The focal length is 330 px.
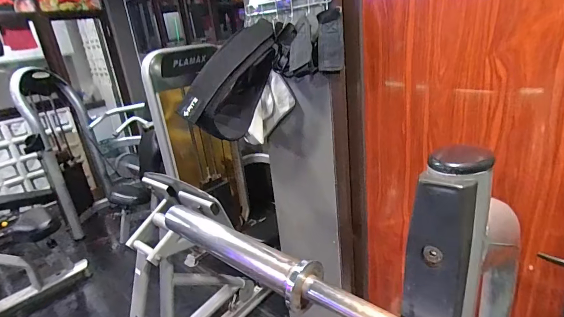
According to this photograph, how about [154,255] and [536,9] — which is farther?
[154,255]

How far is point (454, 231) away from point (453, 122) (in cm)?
63.2

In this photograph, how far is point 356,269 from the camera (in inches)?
47.83

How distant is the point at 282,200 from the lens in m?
1.332

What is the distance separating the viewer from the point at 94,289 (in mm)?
2257

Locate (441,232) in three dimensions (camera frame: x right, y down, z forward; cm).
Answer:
(14.7, 6.8, 30.8)

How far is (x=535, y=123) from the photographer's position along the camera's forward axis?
0.736 m

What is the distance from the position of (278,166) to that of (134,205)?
1759 mm

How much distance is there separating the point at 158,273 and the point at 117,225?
51.61 inches

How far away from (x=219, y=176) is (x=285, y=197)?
118.7 cm

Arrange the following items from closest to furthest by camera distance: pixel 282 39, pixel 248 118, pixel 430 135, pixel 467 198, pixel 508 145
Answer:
1. pixel 467 198
2. pixel 508 145
3. pixel 430 135
4. pixel 282 39
5. pixel 248 118

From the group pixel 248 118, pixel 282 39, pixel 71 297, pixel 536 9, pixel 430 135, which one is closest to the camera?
pixel 536 9

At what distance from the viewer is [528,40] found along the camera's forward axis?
2.263ft

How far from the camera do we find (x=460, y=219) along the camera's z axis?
299 mm

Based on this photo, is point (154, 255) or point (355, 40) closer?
point (355, 40)

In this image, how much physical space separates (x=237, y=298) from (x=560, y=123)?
5.239ft

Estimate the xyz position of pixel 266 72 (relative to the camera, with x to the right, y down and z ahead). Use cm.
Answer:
(-5.4, -29.5, 112.9)

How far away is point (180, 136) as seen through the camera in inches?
83.10

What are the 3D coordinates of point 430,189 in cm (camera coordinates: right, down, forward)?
(13.4, 2.8, 30.4)

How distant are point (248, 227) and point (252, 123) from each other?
1687 millimetres

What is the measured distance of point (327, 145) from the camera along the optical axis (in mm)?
1096

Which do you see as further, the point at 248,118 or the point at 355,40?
the point at 248,118

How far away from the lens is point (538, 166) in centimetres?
75.9
